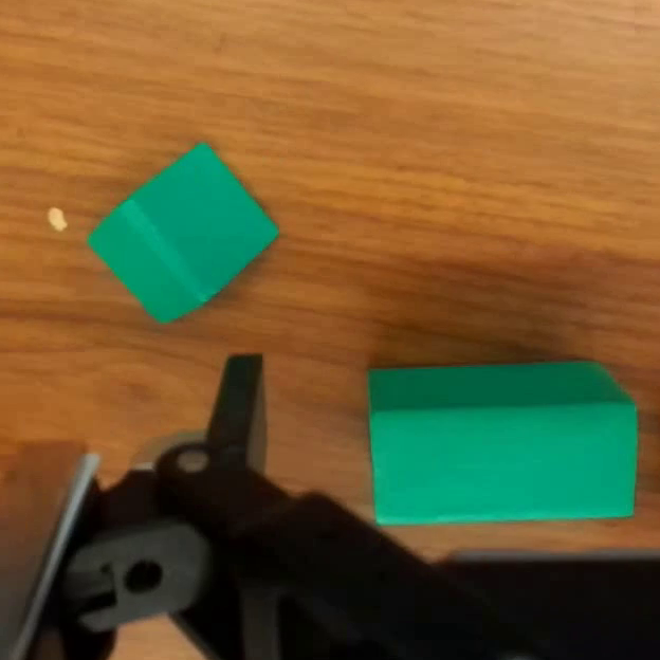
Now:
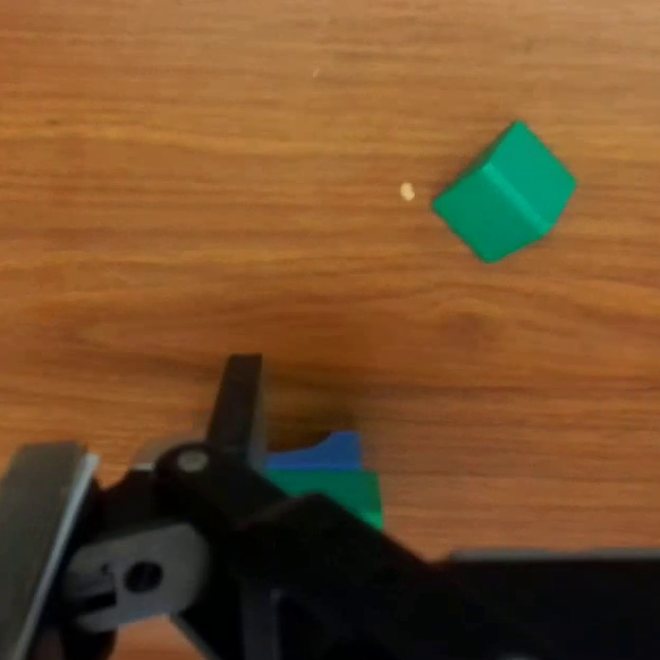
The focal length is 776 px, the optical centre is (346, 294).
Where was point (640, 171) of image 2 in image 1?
[364, 227]
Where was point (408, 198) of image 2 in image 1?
[59, 228]
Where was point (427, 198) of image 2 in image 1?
[84, 230]
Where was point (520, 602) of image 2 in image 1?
on the gripper
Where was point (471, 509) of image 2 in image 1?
hidden
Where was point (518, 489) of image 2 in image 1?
hidden
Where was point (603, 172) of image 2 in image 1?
[316, 223]
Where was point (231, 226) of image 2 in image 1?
out of view
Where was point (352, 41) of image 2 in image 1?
out of view
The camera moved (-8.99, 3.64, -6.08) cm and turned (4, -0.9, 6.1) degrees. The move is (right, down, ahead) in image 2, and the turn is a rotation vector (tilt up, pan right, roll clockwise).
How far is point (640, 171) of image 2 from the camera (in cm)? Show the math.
Match in image 1: (364, 227)
Lens distortion: small
Corrected for the turn = (364, 227) rotated by (-4, 0.9, -6.1) degrees = (372, 279)
Shift in x = 372 - 640 = -268 px
Pixels from centre = 372 - 346 = 26 px
Depth = (focal length * move right - pixels from centre * move ahead) / shift = (776 * (-8.99) - 26 * (-6.08)) / (-268) = (-6976.24 - (-158.08)) / (-268) = -6818.16 / (-268) = 25.4 cm
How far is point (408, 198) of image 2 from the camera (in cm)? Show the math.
Match in image 1: (59, 228)
Lens distortion: small
Corrected for the turn = (59, 228) rotated by (-4, 0.9, -6.1) degrees = (71, 312)
Shift in x = 71 - 408 = -337 px
Pixels from centre = 71 - 346 = -275 px
Depth = (focal length * move right - pixels from centre * move ahead) / shift = (776 * (-8.99) - (-275) * (-6.08)) / (-337) = (-6976.24 - 1672) / (-337) = -8648.24 / (-337) = 25.7 cm
